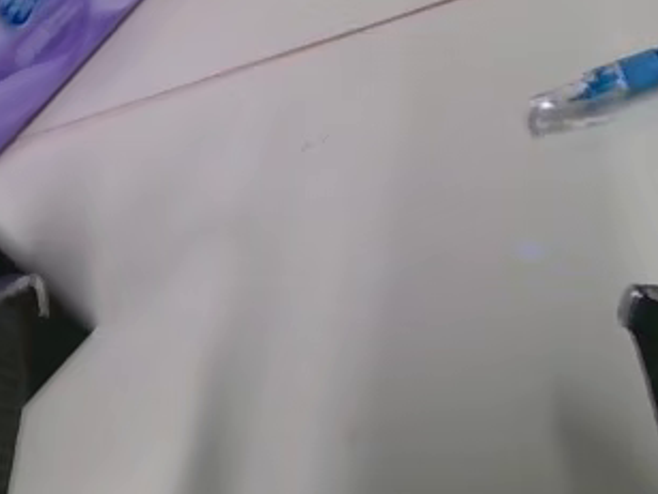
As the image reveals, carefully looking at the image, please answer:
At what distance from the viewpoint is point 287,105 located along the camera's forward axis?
0.852 feet

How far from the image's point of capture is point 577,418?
15.9 cm

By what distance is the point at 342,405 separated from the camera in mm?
181

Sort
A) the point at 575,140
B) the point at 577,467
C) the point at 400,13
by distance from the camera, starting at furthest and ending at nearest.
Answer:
the point at 400,13 > the point at 575,140 > the point at 577,467

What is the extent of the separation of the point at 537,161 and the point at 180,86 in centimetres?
14.0

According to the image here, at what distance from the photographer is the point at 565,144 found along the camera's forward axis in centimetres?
20.4

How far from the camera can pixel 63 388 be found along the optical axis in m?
0.220

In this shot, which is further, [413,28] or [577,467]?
[413,28]

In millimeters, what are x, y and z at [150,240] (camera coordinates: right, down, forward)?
(-53, -2, 246)

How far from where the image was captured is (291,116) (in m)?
0.255

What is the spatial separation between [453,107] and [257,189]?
5.7 centimetres

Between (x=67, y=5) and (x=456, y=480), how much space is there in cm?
26.5

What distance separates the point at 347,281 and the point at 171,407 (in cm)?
5.2

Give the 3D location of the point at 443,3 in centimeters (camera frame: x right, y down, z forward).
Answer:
(3.3, -7.3, 26.1)

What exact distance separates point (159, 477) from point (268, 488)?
2.9 cm

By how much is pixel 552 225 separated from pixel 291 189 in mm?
73

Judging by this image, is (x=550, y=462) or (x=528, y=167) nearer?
(x=550, y=462)

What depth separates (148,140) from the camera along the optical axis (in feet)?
0.927

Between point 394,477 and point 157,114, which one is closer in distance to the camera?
point 394,477

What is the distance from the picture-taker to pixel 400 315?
0.623 feet

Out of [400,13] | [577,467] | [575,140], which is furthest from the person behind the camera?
[400,13]

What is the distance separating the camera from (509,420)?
164mm

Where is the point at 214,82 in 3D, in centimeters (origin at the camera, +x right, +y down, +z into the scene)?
(-3.9, -5.6, 28.7)
